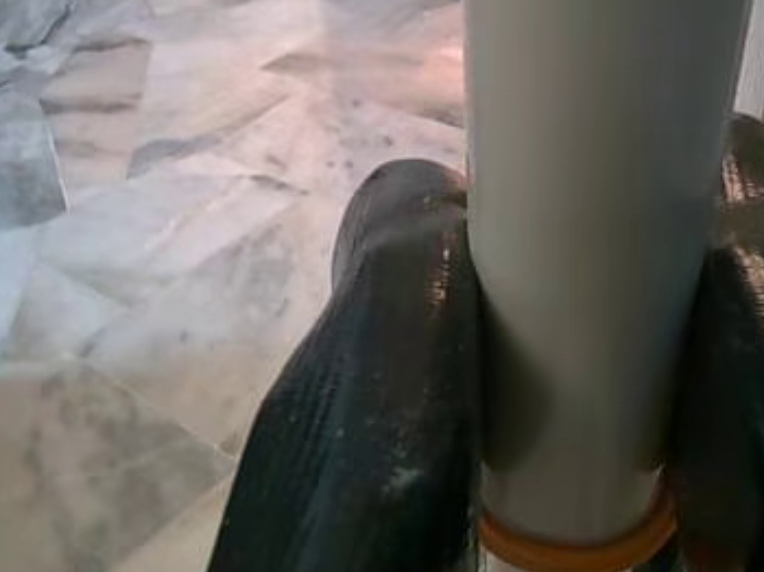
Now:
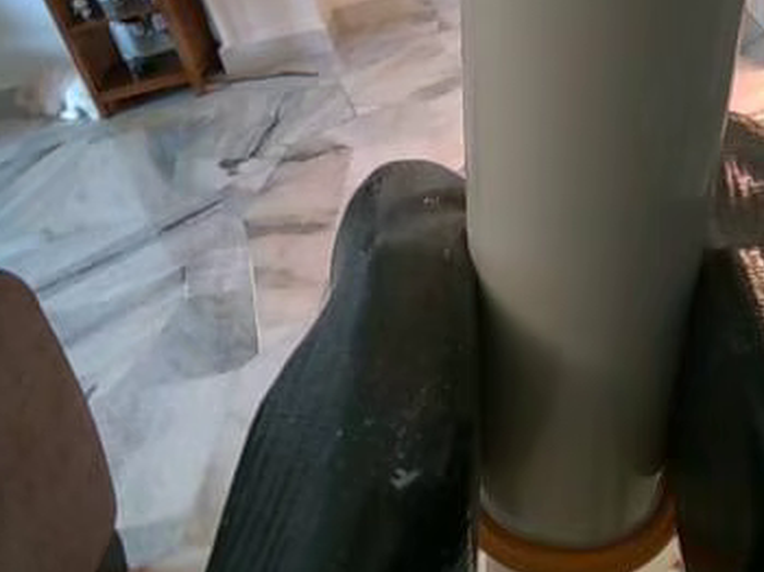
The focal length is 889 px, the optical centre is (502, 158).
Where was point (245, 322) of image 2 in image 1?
[49, 184]
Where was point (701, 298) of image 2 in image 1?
on the gripper
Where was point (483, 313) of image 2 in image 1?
on the gripper
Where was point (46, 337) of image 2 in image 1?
out of view
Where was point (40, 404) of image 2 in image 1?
out of view
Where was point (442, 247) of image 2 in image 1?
on the gripper
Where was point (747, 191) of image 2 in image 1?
on the gripper
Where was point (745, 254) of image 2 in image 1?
on the gripper
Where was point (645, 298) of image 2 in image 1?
on the gripper
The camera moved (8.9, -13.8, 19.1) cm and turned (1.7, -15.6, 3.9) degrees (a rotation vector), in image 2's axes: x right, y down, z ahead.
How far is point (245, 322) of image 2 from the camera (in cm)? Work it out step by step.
Same point in image 1: (49, 184)
Lens distortion: small
Without the rotation = (49, 184) rotated by (-1.7, 15.6, -3.9) degrees = (325, 227)
Parallax in y = 227 - 322 = -95 px
Pixels from centre = 227 - 158 = 69 px
Depth = (focal length · move down - pixels from centre · move ahead) / parallax = (889 · (-13.8) - 69 · 19.1) / (-95) = (-12268.2 - 1317.9) / (-95) = -13586.1 / (-95) = 143.0 cm
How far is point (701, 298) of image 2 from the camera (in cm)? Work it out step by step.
Same point in image 1: it moves with the camera, so can't triangulate
Depth by eye ≈ 7.7 cm
